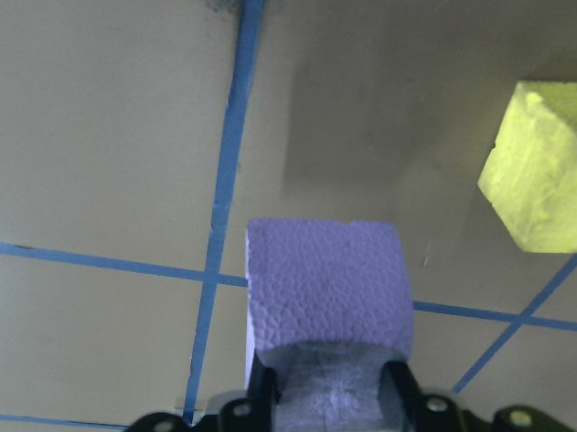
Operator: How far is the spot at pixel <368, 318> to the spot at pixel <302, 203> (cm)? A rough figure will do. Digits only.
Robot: 12
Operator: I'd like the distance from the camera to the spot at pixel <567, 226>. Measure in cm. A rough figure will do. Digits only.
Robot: 19
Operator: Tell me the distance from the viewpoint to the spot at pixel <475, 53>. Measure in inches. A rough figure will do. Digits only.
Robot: 8
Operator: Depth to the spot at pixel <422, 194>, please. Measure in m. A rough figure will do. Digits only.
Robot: 0.25
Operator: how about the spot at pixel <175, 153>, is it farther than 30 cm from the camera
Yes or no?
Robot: no
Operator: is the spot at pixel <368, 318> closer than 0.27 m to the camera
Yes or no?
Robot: yes
